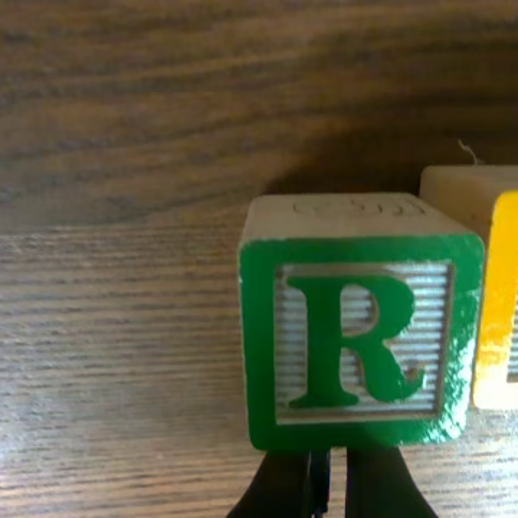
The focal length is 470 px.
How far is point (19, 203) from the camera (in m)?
0.08
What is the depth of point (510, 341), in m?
0.06
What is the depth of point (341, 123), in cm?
8.1
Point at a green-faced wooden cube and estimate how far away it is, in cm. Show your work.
Position in the image: (363, 265)
Edge pixels: (243, 322), (476, 322)
Span in the image = 476 − 243 = 233 px
Actual span ≈ 2.9 cm
Depth = focal length × actual span ÷ span in the image = 470 × 2.9 ÷ 233 = 5.8 cm
